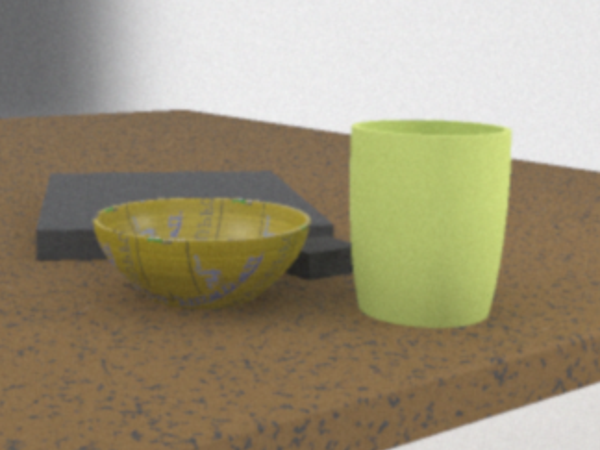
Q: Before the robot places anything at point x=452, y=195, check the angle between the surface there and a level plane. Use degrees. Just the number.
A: 89
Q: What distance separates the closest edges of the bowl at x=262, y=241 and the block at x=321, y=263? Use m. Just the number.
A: 0.018
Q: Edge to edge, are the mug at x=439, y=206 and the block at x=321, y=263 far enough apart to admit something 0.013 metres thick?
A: yep
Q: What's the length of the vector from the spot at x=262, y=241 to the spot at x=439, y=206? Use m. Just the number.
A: 0.094
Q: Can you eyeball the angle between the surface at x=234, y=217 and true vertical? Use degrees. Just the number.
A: 20
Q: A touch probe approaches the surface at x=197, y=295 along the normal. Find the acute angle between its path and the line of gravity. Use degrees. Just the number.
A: 45
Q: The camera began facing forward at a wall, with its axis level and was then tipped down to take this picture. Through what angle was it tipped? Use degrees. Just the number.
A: 12
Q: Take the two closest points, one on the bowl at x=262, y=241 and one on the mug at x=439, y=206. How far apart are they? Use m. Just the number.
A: 0.024
